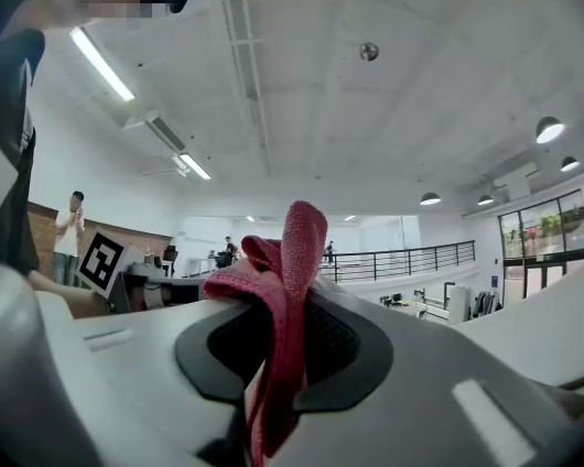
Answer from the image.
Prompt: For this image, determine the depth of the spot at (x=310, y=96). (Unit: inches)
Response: Its depth is about 80.7 inches.

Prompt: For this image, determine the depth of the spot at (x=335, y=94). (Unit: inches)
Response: Its depth is about 77.3 inches.

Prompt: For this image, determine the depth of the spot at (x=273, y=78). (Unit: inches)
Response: Its depth is about 68.9 inches.

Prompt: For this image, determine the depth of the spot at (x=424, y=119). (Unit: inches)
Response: Its depth is about 82.9 inches.

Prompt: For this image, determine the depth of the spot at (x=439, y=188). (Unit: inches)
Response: Its depth is about 163.4 inches.

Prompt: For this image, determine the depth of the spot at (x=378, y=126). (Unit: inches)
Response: Its depth is about 98.3 inches.

